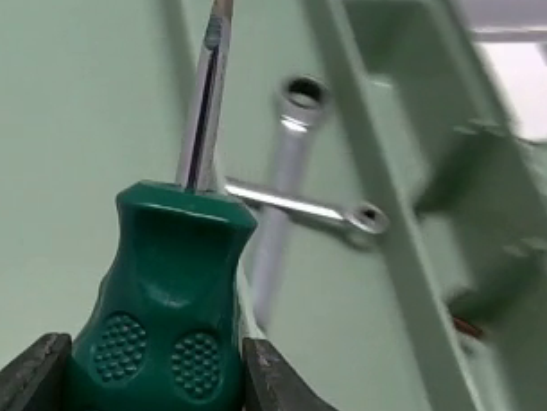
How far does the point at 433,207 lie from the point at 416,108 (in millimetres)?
96

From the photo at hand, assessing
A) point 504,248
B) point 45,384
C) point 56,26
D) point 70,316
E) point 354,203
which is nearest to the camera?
point 45,384

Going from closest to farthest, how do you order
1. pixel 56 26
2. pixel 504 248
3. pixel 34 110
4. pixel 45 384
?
pixel 45 384
pixel 34 110
pixel 56 26
pixel 504 248

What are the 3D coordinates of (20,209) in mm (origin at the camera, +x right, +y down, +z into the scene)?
(-115, 1, 310)

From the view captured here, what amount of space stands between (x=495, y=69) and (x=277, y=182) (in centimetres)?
40.5

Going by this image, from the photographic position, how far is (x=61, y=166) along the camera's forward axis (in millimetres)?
328

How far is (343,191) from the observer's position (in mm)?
445

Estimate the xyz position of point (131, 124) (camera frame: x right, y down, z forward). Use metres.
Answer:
(-0.071, -0.040, 0.352)

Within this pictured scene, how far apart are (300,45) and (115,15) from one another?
15.5 centimetres

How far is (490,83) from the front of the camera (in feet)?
1.851

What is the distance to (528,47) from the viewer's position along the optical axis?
0.780 m

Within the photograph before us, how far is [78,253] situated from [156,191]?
0.191m

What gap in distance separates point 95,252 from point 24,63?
11.9cm

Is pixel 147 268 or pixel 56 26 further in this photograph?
pixel 56 26

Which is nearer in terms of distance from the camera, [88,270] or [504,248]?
[88,270]

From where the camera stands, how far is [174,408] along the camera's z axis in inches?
4.66

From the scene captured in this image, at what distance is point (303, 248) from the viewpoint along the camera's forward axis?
1.362 ft

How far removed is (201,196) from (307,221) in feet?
0.985

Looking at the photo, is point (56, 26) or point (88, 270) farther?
point (56, 26)

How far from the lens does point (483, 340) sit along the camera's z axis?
0.556 meters

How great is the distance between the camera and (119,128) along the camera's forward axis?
34.9 centimetres

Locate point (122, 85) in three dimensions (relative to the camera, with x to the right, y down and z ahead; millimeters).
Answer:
(-79, -62, 366)

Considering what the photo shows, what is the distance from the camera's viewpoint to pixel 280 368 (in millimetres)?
121
